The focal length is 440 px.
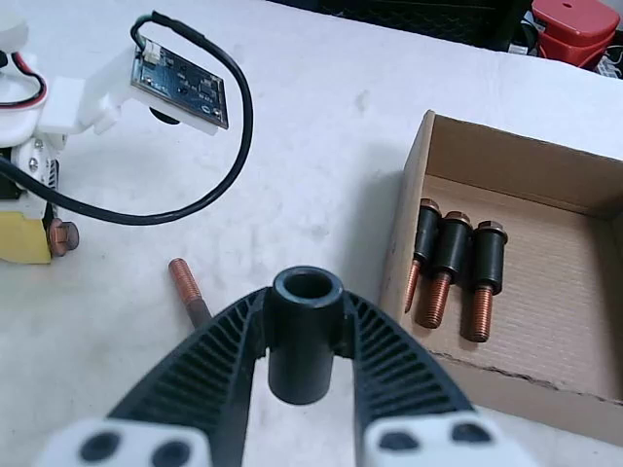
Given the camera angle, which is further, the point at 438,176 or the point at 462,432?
the point at 438,176

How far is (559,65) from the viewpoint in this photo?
0.410 m

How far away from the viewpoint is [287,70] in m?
0.361

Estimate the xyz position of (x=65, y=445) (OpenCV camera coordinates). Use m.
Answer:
(-0.041, 0.034, 0.071)

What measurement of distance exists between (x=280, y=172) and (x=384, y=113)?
10.5 cm

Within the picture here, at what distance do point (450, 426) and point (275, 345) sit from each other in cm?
6.0

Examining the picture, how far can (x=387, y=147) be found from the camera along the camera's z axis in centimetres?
31.8

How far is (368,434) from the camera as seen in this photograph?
0.076 meters

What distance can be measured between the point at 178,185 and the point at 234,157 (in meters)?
0.042

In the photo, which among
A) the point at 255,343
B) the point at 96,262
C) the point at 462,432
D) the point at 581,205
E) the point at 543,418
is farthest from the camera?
the point at 581,205

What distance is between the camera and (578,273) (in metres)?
0.266

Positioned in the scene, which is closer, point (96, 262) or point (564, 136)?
point (96, 262)

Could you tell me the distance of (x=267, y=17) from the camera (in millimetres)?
406

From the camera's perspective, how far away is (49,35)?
0.357m

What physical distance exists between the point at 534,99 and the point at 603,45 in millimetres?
1019

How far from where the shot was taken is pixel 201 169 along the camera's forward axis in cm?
28.5

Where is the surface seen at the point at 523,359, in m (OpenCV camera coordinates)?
(0.106, 0.066, 0.230)

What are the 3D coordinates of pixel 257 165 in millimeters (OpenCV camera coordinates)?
(-42, -45, 293)

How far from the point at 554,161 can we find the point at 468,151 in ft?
0.165

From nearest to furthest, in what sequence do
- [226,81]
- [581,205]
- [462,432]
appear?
[462,432], [581,205], [226,81]

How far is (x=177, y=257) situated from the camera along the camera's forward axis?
0.244 meters

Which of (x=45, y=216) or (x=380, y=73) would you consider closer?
(x=45, y=216)

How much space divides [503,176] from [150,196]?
0.224m
